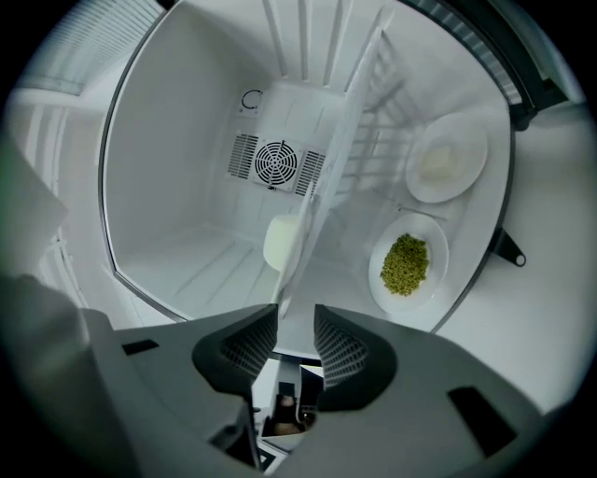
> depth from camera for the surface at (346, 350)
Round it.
3 in
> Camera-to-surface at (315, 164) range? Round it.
10 in
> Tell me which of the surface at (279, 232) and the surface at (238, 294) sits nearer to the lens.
the surface at (279, 232)
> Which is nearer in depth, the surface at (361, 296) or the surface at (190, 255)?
the surface at (190, 255)
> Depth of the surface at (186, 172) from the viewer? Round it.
7 in
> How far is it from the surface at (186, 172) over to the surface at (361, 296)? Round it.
15 in
